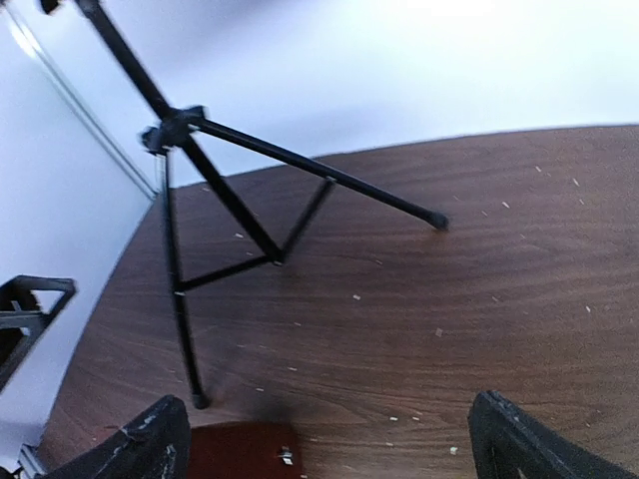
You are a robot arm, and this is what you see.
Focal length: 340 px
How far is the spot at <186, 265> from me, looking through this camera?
56.4 cm
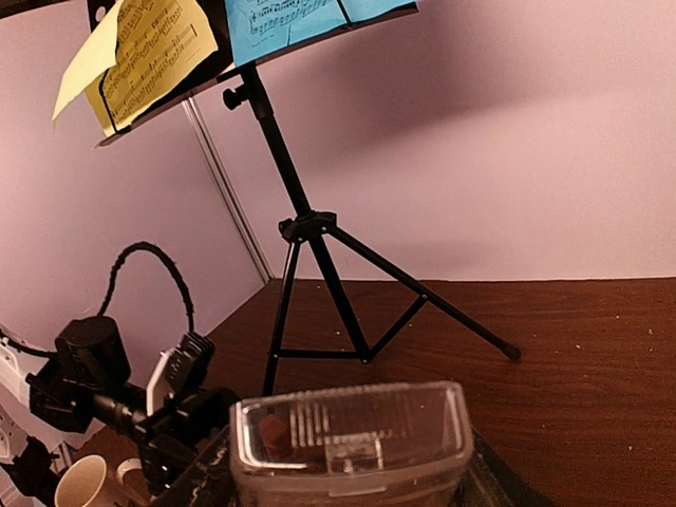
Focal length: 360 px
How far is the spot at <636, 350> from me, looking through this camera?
34.5 cm
